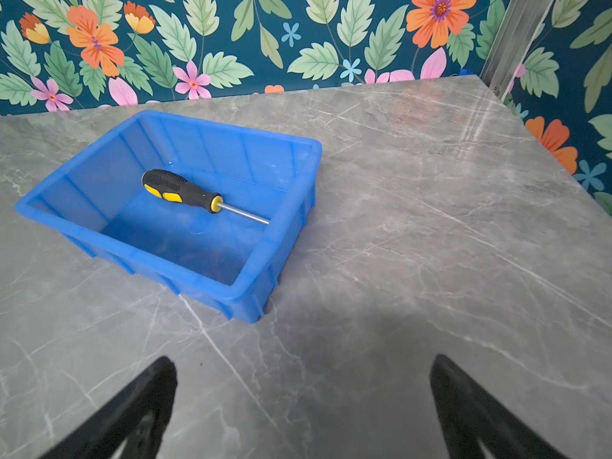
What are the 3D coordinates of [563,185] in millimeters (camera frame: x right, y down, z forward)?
(239, -39, 248)

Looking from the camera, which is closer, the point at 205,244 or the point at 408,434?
the point at 408,434

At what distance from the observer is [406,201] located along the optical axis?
0.805 ft

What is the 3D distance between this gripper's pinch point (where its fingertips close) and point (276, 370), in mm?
78

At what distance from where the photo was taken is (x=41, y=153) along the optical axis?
1.100 ft

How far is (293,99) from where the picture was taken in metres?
0.371

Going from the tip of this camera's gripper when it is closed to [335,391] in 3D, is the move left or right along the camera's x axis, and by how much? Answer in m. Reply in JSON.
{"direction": "right", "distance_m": 0.022}

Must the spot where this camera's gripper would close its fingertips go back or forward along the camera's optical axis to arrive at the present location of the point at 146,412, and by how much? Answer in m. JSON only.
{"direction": "back", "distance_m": 0.017}

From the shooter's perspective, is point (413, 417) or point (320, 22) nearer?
point (413, 417)

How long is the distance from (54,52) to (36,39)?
0.068 ft

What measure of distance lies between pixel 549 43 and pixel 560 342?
0.375m

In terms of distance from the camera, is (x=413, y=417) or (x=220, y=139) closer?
(x=413, y=417)

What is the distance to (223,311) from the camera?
0.177 metres

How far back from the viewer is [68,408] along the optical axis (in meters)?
0.156

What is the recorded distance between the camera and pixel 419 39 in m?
0.378

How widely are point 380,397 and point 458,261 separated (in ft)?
0.370

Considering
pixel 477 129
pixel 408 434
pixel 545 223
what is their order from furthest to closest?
pixel 477 129
pixel 545 223
pixel 408 434

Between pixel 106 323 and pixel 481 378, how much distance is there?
25.2 cm

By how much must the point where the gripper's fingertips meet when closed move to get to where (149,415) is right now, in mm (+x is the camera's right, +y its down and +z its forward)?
(-45, 7, -15)

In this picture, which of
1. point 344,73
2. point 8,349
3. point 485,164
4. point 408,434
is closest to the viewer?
point 408,434

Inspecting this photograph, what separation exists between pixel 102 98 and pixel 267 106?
11.55 inches

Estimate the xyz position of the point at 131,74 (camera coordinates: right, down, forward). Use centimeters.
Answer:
(-27.7, -23.2, 38.9)

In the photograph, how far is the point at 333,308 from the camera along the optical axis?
0.186m

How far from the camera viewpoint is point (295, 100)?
1.210 ft

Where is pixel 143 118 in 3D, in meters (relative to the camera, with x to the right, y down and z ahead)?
(-0.162, -0.105, 0.247)

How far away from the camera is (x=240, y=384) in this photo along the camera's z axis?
0.160 metres

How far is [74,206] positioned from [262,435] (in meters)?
0.223
